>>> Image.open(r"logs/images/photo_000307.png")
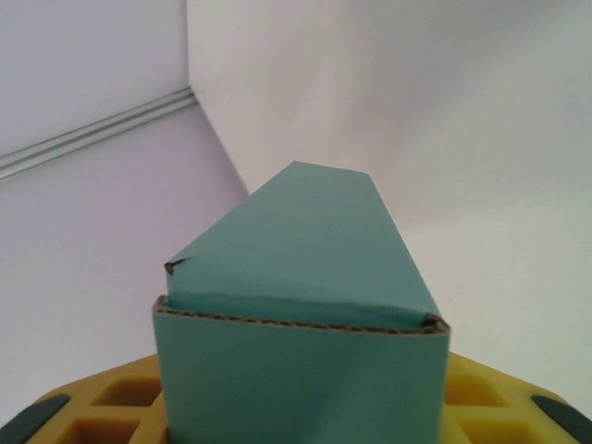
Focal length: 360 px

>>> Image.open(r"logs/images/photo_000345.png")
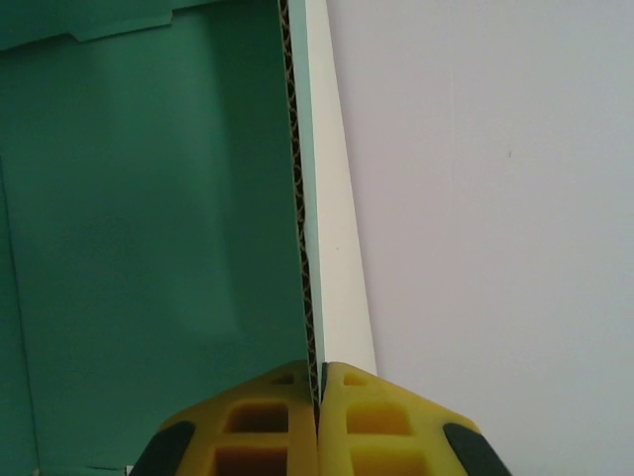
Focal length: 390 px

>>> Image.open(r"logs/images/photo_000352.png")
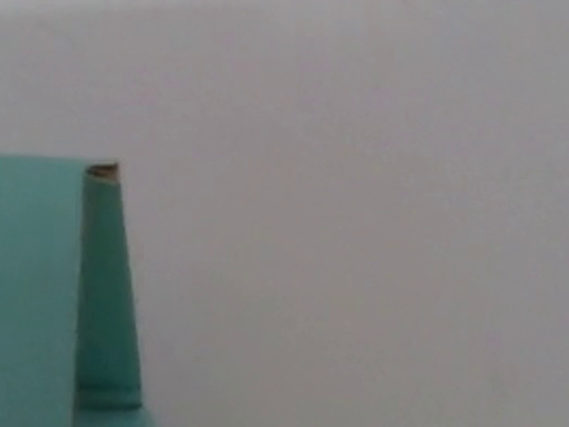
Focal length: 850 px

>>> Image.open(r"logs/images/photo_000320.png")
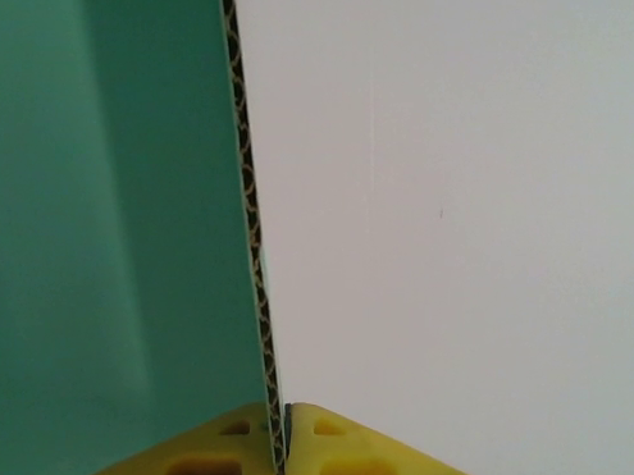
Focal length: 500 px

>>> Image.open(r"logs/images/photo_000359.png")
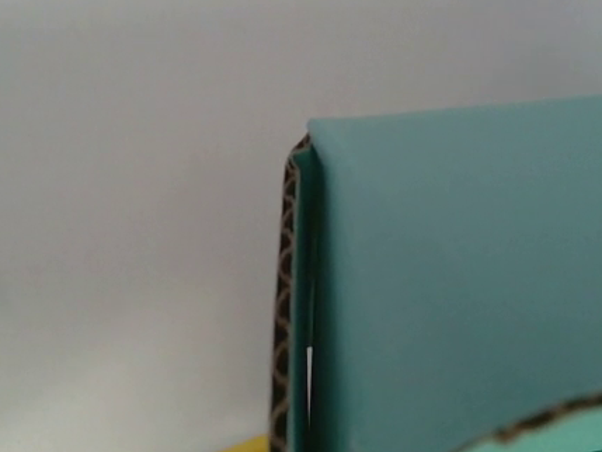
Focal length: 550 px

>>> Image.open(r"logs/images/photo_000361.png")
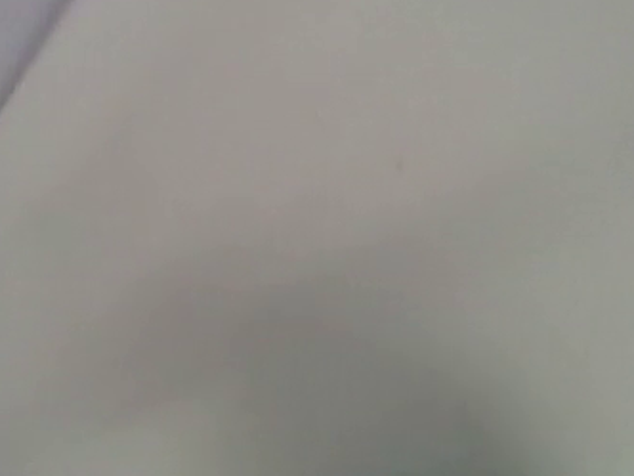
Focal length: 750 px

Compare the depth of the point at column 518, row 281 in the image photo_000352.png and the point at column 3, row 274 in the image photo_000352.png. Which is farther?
I'd go with the point at column 518, row 281 in the image photo_000352.png.
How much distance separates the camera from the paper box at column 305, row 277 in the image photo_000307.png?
Somewhere near 55 millimeters.
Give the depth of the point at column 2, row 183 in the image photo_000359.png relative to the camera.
Roughly 142 millimeters.
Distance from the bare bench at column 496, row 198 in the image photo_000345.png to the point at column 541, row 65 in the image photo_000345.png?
Approximately 136 millimeters.
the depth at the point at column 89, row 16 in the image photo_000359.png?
The camera is 143 millimeters from the point at column 89, row 16 in the image photo_000359.png.
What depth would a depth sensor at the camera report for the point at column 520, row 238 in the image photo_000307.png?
205 millimeters or so.
